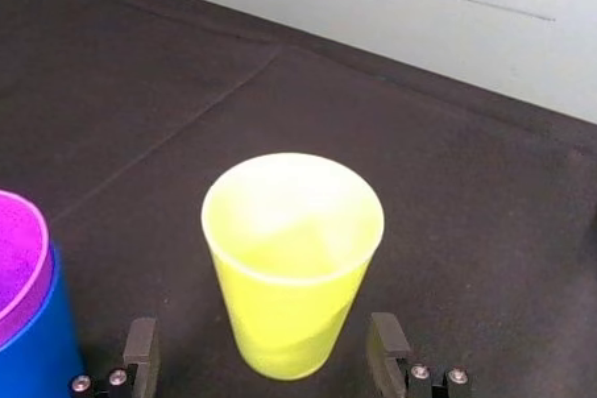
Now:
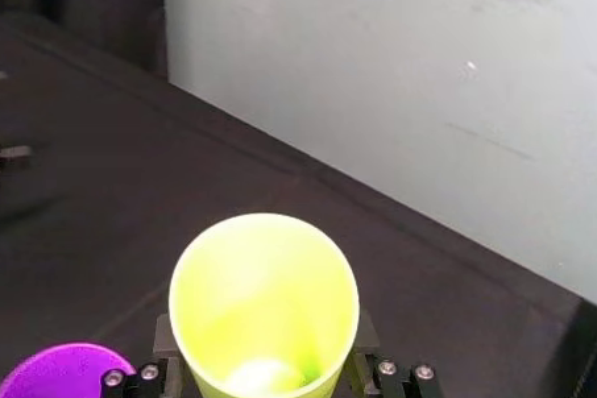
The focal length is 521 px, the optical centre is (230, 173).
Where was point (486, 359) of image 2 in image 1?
[523, 208]
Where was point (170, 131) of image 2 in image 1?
[131, 20]
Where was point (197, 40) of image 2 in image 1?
out of view
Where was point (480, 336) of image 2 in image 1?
[512, 185]
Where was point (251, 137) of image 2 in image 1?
[224, 17]
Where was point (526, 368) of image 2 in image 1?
[572, 213]
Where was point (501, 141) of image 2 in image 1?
[513, 5]
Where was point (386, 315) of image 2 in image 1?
[395, 174]
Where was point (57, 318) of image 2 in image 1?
out of view
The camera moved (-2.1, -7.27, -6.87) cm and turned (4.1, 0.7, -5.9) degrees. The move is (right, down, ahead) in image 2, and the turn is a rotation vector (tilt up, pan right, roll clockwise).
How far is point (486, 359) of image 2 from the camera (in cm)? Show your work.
In image 1: (523, 208)
Lens distortion: small
Without the rotation = (523, 208) rotated by (-4.1, -0.7, 5.9) degrees = (510, 275)
Disparity in y = 275 − 359 = -84 px
Pixels from centre = 275 − 173 = 102 px
Depth = (focal length × move down − pixels from centre × move ahead) / disparity = (521 × (-7.27) − 102 × (-6.87)) / (-84) = (-3787.67 − (-700.74)) / (-84) = -3086.93 / (-84) = 36.7 cm
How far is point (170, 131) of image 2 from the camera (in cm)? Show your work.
In image 1: (131, 20)
Lens distortion: small
Without the rotation = (131, 20) rotated by (-4.1, -0.7, 5.9) degrees = (140, 50)
Disparity in y = 50 − 131 = -81 px
Pixels from centre = 50 − 173 = -123 px
Depth = (focal length × move down − pixels from centre × move ahead) / disparity = (521 × (-7.27) − (-123) × (-6.87)) / (-81) = (-3787.67 − 845.01) / (-81) = -4632.68 / (-81) = 57.2 cm
